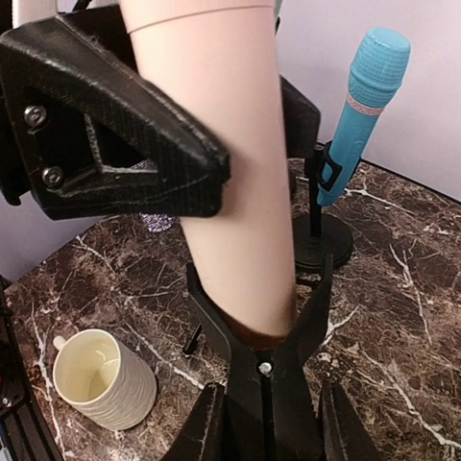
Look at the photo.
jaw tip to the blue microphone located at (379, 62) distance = 23.2 cm
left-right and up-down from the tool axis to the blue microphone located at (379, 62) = Right 8.1 cm, then up 10.8 cm
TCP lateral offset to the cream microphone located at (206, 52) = Left 1.5 cm
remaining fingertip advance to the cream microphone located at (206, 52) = 1.3 cm
